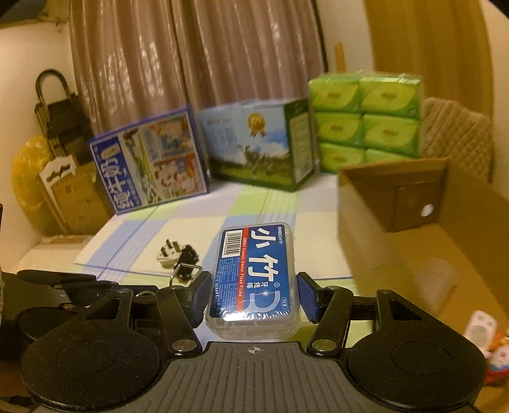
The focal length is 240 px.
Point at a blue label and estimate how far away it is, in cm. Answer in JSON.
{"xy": [251, 287], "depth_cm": 12.5}
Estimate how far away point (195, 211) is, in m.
0.540
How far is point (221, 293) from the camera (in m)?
0.125
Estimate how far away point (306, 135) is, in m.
0.527
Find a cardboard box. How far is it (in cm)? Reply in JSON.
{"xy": [149, 162], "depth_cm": 53.6}
